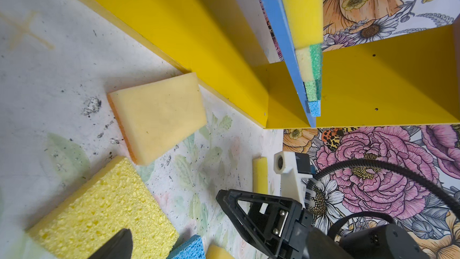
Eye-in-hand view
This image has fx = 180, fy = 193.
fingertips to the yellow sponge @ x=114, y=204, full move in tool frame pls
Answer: left 3.6 in / down 1.2 in / forward 2.2 in
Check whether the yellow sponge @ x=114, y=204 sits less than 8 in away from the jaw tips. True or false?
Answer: true
